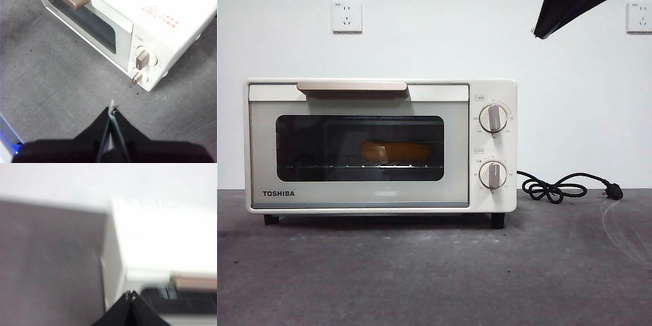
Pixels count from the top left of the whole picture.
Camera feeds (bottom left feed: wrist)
Which of the oven at (185, 238) or pixel (61, 264) is the shorter distance from the camera? Answer: oven at (185, 238)
the depth at pixel (104, 320) (cm)? Round it. Answer: 9
Work out how far pixel (47, 169) is from the camera's viewpoint. Give it in cm. Round it. Answer: 73
Is pixel (115, 272) more in the foreground than pixel (191, 212)? Answer: yes
